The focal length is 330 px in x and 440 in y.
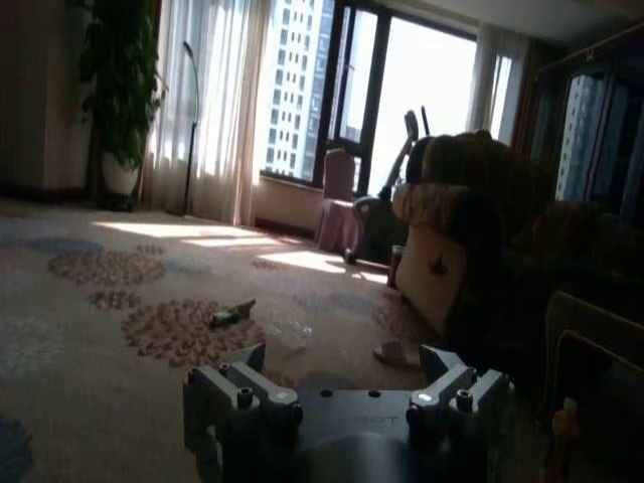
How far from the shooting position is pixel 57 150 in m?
2.974

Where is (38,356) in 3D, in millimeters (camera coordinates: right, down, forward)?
(-914, 265, 1030)

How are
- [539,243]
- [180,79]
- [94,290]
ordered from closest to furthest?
1. [94,290]
2. [539,243]
3. [180,79]

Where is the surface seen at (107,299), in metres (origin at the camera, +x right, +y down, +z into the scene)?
(-1.000, 0.184, 1.476)

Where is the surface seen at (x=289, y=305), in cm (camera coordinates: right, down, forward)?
(-22.1, 25.9, 188.7)

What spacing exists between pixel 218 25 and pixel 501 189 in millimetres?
3287

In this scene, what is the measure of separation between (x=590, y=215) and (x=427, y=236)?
90.0 centimetres

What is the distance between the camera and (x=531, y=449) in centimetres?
112.6

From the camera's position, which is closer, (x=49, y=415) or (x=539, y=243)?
(x=49, y=415)

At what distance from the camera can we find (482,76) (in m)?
4.159

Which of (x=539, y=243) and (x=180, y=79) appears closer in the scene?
(x=539, y=243)

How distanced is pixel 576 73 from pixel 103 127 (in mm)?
4788

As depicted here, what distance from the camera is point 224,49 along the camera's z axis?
12.416ft

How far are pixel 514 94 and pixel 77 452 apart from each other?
15.835ft

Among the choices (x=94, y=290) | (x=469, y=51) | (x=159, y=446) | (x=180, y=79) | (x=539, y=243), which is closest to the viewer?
(x=159, y=446)

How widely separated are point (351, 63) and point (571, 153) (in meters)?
2.594

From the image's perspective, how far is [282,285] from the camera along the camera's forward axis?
2.197 metres

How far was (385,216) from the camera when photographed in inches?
132.64

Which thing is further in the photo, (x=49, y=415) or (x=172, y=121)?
(x=172, y=121)

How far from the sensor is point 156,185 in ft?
12.535

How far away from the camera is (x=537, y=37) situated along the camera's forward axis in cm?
400.0

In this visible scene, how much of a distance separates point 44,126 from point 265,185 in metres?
2.090

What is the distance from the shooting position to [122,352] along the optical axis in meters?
1.142
